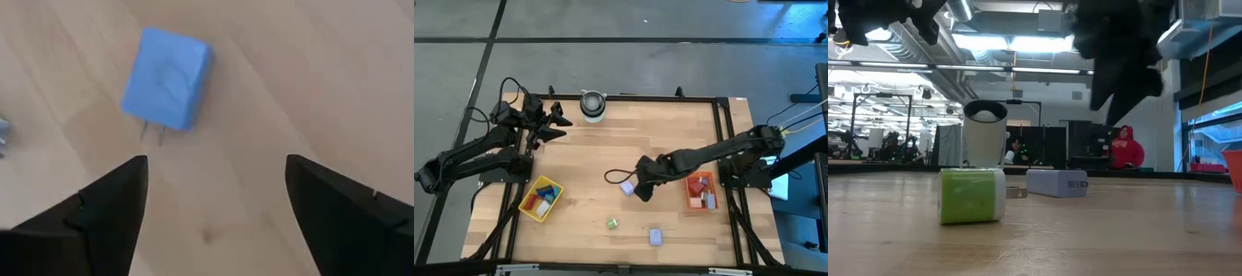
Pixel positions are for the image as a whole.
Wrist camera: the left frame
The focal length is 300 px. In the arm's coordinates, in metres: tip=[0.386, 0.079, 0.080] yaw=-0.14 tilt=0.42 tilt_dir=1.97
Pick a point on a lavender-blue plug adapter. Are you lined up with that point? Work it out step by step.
Lavender-blue plug adapter: pixel (166, 78)
Spot straight below the gripper: (237, 146)
Gap right in the image: about -0.041 m
Gap up in the image: about 0.043 m
Image right, in the arm's axes = (cos(yaw), sin(yaw)) = (cos(-0.14), sin(-0.14)) = (0.990, -0.140)
Image up, in the arm's axes = (-sin(yaw), cos(yaw)) = (0.140, 0.990)
Move = gap right * image right + gap up * image up = -0.041 * (0.990, -0.140) + 0.043 * (0.140, 0.990) = (-0.035, 0.048) m
Goal = tip + move = (0.386, 0.079) + (-0.035, 0.048) = (0.351, 0.127) m
Distance to move = sqrt((-0.035)^2 + 0.048^2) = 0.059 m
Lined up (within 0.02 m)? 0.059 >= 0.02, so no
